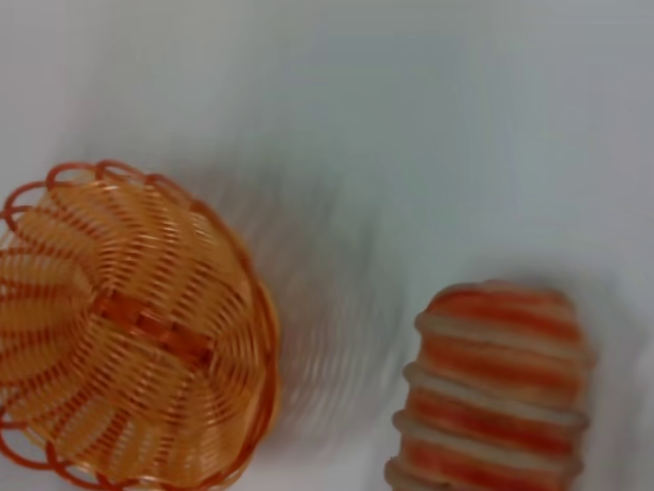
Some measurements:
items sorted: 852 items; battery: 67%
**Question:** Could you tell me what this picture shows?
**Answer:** It shows a woven basket and a reddish-orange object with pale bands across it, both on a plain light surface.

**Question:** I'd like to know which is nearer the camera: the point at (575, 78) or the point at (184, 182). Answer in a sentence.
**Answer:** It looks like the point at (575, 78) is nearer.

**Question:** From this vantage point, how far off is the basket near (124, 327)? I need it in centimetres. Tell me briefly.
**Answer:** Close to 31.1 cm.

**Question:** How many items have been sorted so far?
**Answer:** 852 items

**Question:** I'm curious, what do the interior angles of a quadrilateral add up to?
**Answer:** 360 degrees

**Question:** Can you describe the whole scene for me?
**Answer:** An empty tan woven basket with a reddish-brown looped rim sits at the left on a pale, plain surface. At the lower right is a rounded red and orange object with raised beige bands, partly cut off by the bottom edge. Soft shadows fall between them, and much of the upper area is bare.

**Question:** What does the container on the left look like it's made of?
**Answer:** Woven wicker or a similar material

